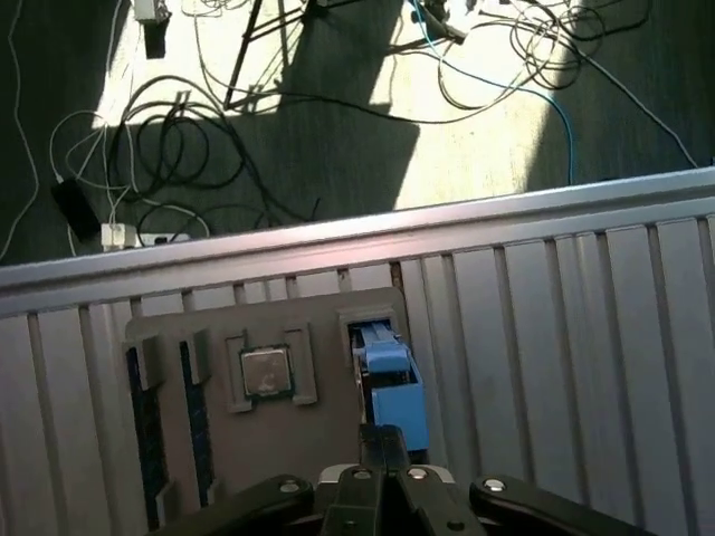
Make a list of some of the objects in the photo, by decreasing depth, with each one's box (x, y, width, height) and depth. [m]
black power adapter: [51, 179, 50, 63], 1.172 m
black cable: [107, 75, 207, 151], 1.171 m
white power strip: [135, 233, 56, 15], 1.169 m
black cable: [509, 7, 97, 83], 1.165 m
black cable: [232, 87, 242, 38], 1.164 m
square metal chip: [240, 347, 53, 51], 0.314 m

